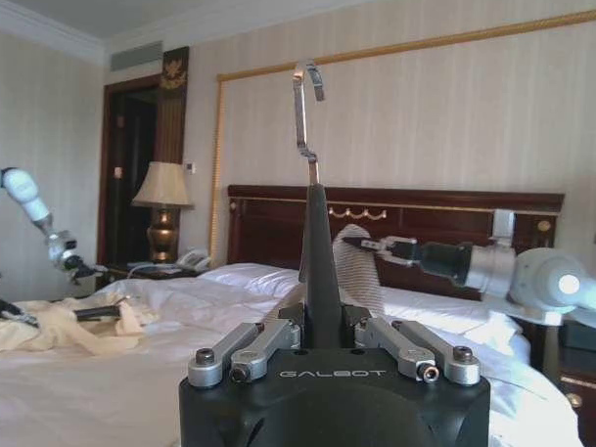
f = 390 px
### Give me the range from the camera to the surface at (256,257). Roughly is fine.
2.6 metres

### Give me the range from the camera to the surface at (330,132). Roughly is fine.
2.4 metres

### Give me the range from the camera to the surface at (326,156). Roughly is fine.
2.4 metres

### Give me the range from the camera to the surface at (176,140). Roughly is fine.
3.1 metres

